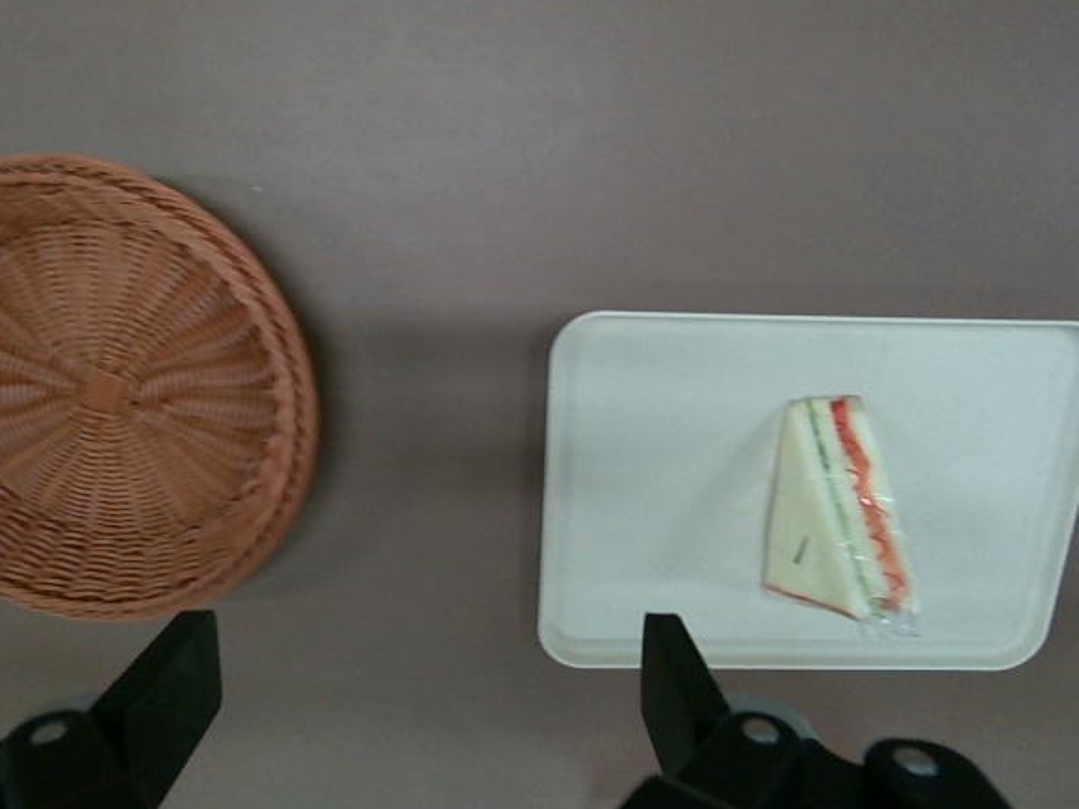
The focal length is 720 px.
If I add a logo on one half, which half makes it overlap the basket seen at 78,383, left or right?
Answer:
left
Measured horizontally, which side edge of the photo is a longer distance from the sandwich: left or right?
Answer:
left
